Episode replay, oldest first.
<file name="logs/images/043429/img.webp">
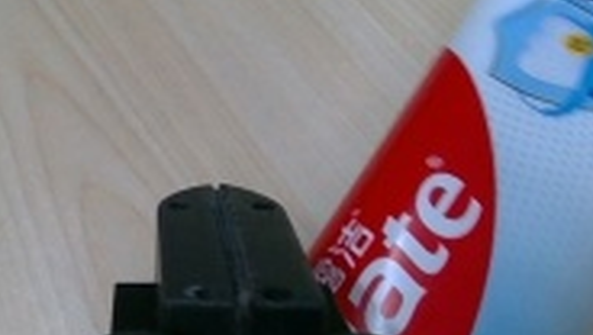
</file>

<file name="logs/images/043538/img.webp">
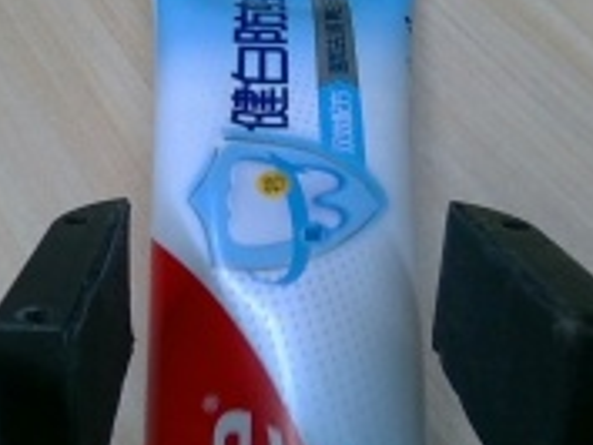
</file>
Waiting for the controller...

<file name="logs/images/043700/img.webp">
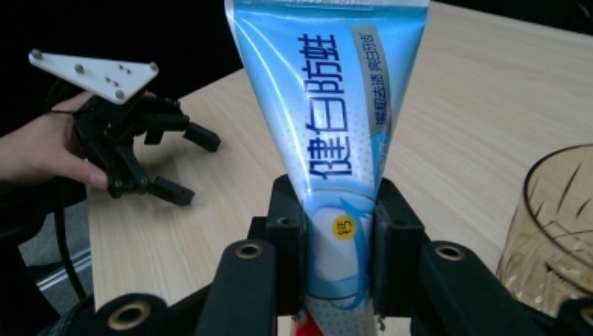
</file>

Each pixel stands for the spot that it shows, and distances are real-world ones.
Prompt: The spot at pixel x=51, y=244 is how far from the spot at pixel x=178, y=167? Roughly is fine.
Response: About 50in, straight-line.

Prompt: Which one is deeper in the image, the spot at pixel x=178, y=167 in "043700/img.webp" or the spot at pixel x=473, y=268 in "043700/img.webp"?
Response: Farther: the spot at pixel x=178, y=167 in "043700/img.webp"

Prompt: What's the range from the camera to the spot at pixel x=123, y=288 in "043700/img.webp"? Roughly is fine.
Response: Maybe 11in.

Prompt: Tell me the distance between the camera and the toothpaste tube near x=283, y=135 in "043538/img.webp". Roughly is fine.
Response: The camera is 5in from the toothpaste tube near x=283, y=135 in "043538/img.webp".

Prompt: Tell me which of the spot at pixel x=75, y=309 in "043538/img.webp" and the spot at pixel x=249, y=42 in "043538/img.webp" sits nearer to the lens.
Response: Closer: the spot at pixel x=75, y=309 in "043538/img.webp"

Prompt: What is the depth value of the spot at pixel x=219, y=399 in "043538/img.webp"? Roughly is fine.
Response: Roughly 4in.

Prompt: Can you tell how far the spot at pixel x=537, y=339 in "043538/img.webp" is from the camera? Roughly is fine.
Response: Approximately 3in.

